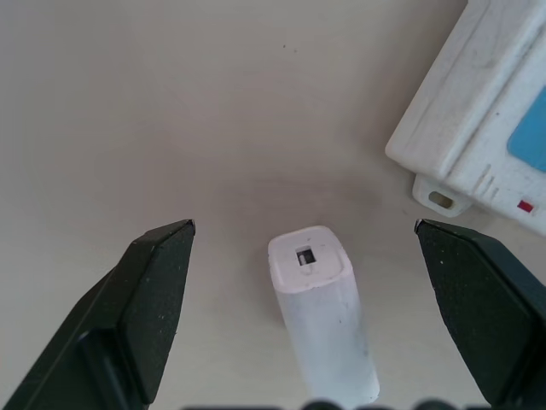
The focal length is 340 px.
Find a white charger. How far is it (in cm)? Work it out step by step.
Pixel: (323, 312)
Edge pixels: (287, 330), (361, 309)
Apparent size = √((361 − 287)² + (330 − 309)²) = 77 px
Real size ≈ 2.4 cm
Distance = focal length × real size / apparent size = 340 × 2.4 / 77 = 10.6 cm
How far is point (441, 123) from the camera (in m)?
0.100
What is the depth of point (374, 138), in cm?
11.4
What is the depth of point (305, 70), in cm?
10.9
